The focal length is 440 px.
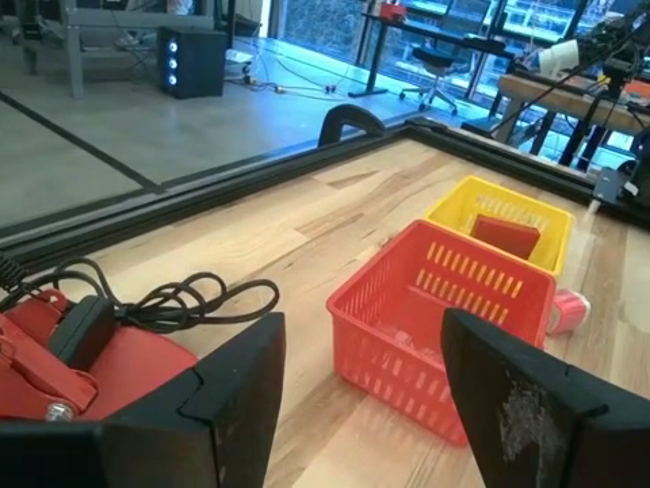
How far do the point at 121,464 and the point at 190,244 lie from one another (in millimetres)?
351

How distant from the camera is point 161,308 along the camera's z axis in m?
0.264

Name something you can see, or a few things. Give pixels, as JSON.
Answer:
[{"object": "red mesh basket", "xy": [401, 372]}, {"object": "yellow mesh basket", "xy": [504, 222]}]

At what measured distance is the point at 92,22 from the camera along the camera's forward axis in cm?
317.3

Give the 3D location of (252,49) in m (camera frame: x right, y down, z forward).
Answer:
(-0.784, -2.102, 4.752)

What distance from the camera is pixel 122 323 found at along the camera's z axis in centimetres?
25.0

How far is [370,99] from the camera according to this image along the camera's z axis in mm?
4436

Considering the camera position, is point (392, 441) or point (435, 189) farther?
point (435, 189)

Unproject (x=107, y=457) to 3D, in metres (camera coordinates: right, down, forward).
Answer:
(-0.018, 0.017, 0.035)

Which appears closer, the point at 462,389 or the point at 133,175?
the point at 462,389

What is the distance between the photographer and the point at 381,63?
455.6 centimetres

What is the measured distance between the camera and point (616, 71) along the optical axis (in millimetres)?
1685

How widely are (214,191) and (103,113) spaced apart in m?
3.140

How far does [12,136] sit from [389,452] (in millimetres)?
3033

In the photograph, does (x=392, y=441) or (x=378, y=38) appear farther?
(x=378, y=38)

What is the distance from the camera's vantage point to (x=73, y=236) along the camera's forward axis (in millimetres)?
328

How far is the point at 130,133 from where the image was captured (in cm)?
287.2

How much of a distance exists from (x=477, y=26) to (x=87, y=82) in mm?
3457
